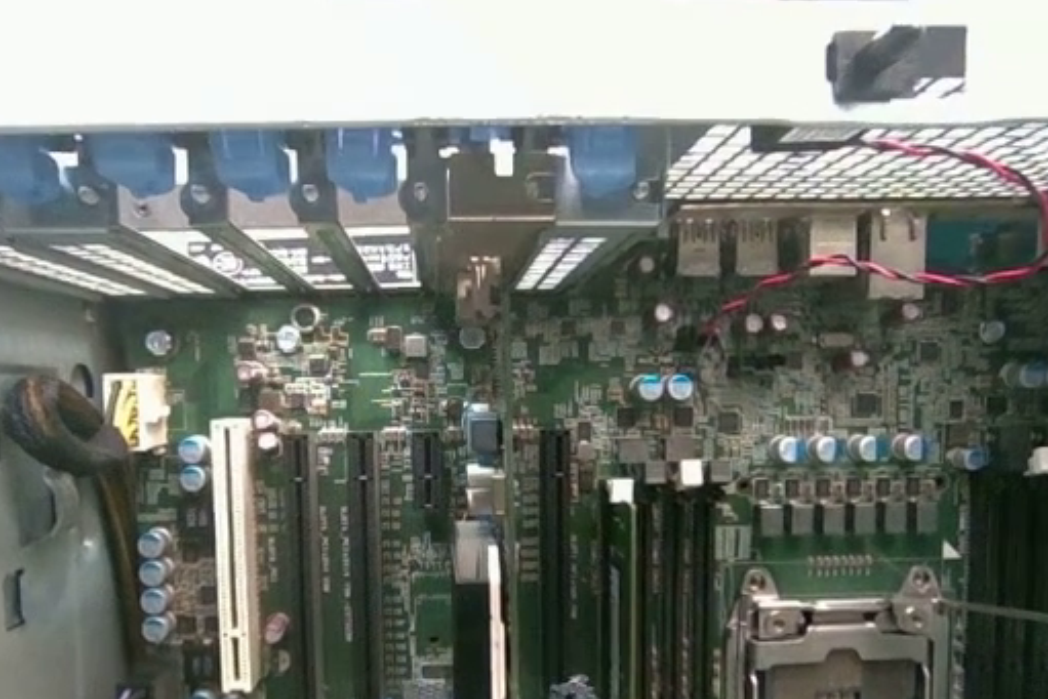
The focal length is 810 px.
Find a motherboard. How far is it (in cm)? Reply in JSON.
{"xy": [649, 497], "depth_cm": 25.5}
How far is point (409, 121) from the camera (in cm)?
10.9
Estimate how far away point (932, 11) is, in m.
0.109
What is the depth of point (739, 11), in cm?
10.8
